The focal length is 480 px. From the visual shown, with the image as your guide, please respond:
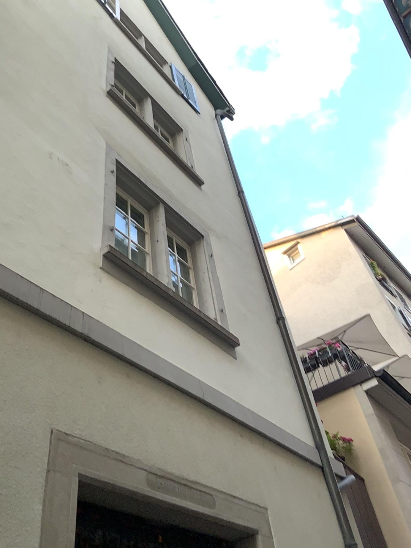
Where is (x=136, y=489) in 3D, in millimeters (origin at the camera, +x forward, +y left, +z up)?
(2683, 386, -1213)

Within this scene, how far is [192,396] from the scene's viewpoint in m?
3.60

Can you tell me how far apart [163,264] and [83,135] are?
4.80ft

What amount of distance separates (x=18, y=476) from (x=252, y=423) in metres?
2.32

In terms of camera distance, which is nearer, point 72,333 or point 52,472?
point 52,472

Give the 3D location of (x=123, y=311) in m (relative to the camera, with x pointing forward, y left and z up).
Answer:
(3.54, 0.61, -0.28)

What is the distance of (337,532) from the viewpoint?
174 inches

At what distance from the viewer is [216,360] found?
4.38m

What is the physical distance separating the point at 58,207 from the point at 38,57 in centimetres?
196

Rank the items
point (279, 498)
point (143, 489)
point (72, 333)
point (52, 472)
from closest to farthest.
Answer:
1. point (52, 472)
2. point (143, 489)
3. point (72, 333)
4. point (279, 498)

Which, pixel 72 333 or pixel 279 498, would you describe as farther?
pixel 279 498

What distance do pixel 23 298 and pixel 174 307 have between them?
5.59 ft

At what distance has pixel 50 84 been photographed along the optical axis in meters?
4.51

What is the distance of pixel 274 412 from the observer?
4.98 metres

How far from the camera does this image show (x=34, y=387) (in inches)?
97.1

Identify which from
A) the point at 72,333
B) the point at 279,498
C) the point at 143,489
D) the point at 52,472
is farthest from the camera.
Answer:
the point at 279,498

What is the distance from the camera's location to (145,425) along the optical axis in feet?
9.87

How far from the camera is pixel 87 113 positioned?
4.87 meters

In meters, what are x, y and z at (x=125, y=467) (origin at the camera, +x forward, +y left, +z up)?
(2.70, 0.45, -1.09)

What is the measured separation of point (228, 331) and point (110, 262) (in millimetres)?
1617

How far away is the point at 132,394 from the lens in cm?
307

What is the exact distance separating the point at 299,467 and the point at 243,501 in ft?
3.88

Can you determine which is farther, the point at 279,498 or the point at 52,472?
the point at 279,498
